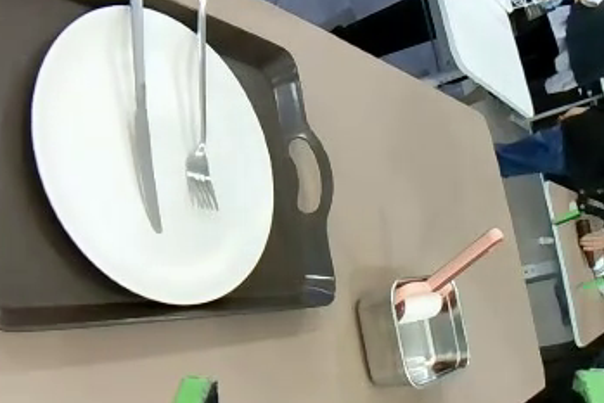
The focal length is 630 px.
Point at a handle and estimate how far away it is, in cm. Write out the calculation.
Location: (495, 236)
Opposite edges: (429, 288), (500, 230)
Size in the image = sqrt((500 - 429)^2 + (288 - 230)^2) = 92 px
True size: about 11.0 cm
Distance = focal length * true size / size in the image = 630 * 11.0 / 92 = 75.3 cm
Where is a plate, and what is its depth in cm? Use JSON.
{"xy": [203, 256], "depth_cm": 50.5}
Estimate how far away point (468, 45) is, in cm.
143.3
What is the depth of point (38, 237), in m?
0.39
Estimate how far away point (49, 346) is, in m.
0.38
